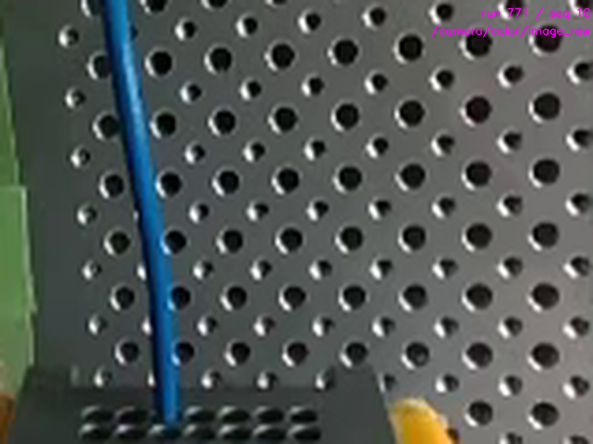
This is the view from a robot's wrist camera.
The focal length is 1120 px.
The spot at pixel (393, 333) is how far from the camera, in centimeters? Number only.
37.8
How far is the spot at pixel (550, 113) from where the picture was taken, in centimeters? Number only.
35.7
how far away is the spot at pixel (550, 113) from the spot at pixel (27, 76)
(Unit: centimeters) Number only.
16.9
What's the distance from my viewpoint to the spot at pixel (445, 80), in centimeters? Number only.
36.2
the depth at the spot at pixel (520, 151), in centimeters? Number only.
35.8
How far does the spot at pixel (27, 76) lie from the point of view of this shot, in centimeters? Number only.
37.4
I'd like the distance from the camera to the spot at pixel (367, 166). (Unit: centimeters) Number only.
36.6
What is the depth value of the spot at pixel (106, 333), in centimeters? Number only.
39.1
